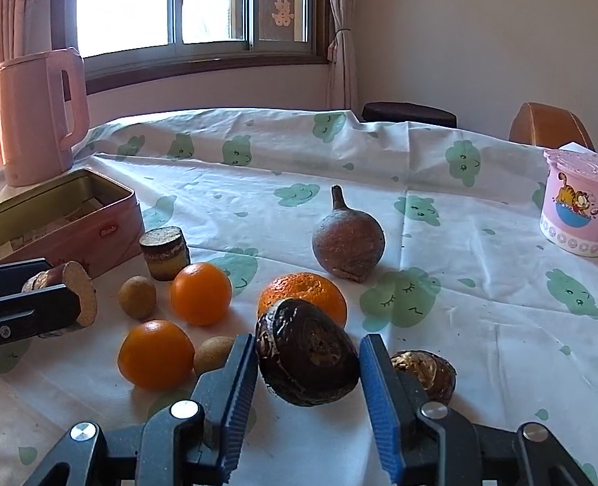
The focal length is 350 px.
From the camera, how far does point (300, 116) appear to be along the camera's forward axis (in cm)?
44.8

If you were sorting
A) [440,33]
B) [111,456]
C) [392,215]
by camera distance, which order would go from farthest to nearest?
[440,33] > [392,215] > [111,456]

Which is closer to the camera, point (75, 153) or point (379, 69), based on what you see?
point (75, 153)

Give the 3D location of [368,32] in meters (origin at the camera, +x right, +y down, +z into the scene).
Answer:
(0.506, -1.572, 2.212)

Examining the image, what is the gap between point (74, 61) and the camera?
39.9cm

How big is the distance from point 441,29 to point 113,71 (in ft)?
6.71

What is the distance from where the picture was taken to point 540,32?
152.9 cm

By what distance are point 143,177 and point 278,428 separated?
1.179 ft

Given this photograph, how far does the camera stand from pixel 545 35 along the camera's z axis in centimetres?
151.6

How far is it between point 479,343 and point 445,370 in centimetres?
5.3

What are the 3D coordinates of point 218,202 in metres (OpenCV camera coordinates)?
(-0.081, -0.041, 0.343)

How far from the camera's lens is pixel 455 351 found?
0.567 feet

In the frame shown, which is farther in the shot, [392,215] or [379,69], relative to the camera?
[379,69]

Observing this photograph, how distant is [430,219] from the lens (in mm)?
313

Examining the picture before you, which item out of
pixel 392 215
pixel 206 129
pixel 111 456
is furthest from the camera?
pixel 206 129

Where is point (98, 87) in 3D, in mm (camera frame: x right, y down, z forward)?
(-782, -609, 1088)

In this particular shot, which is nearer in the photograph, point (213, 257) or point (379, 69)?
point (213, 257)

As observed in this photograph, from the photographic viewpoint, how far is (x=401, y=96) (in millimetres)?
2296

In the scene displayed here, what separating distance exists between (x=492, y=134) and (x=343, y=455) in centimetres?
246.5

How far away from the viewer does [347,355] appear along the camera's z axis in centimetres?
11.2

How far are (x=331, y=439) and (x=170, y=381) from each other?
7.8 centimetres

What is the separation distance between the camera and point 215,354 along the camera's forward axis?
5.87 inches

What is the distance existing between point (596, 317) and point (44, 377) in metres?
0.37
